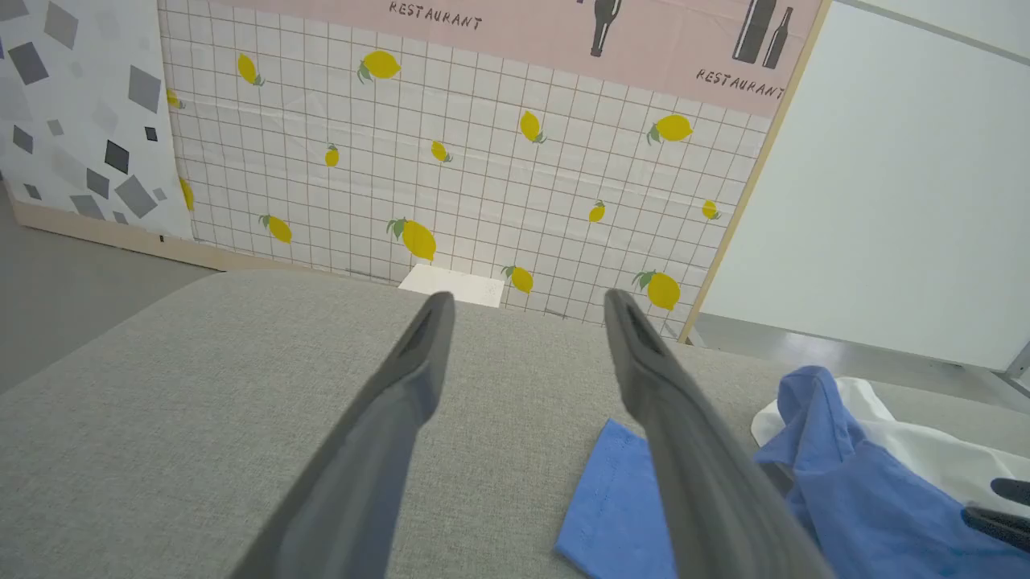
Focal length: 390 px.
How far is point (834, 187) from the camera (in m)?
0.983
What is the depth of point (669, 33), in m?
0.715
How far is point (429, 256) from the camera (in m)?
0.954
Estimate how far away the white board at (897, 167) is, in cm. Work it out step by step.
Real size ≈ 84.4 cm
Edge pixels: (862, 342), (925, 30)
Apparent size = √((925 - 862)² + (342 - 30)²) = 318 px
Depth = focal length · real size / apparent size = 390 · 84.4 / 318 = 103.5 cm
